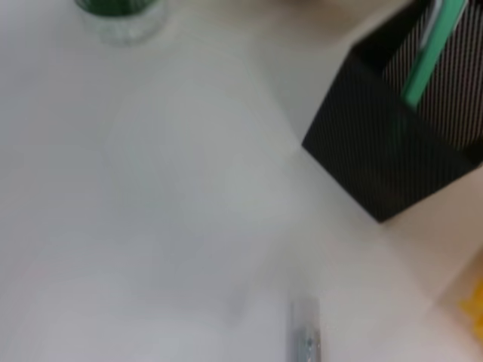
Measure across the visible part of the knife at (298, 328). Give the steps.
Real size ≈ 1.8 cm
Edge pixels: (287, 328), (319, 328)
Size in the image = 319 - 287 = 32 px
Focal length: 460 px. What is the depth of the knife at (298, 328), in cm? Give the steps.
Depth = focal length * real size / size in the image = 460 * 1.8 / 32 = 25.9 cm
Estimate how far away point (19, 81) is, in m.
0.300
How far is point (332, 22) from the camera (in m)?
0.329
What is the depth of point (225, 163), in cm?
28.9
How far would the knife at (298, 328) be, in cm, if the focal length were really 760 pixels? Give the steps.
Depth = focal length * real size / size in the image = 760 * 1.8 / 32 = 42.8 cm
